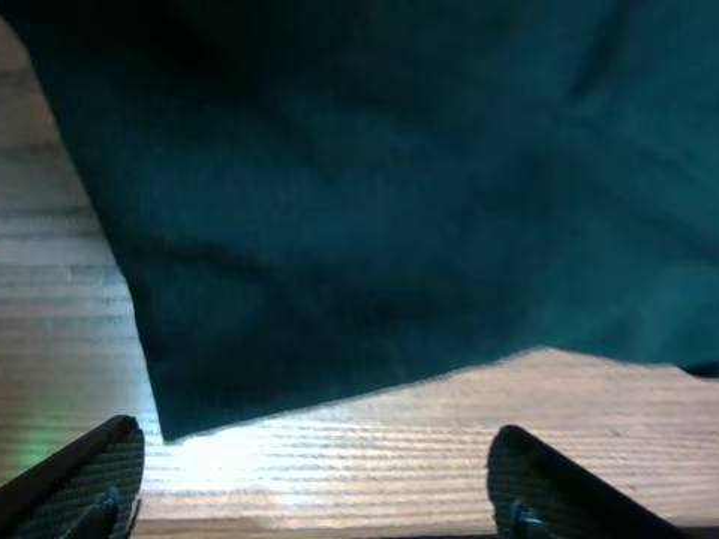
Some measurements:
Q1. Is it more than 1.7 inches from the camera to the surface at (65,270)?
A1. yes

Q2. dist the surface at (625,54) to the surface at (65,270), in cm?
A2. 11.9 centimeters

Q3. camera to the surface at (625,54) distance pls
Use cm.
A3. 9.3 centimeters

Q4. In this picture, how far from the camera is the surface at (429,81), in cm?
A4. 8.9 centimeters

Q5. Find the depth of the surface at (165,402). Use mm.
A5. 124 millimeters

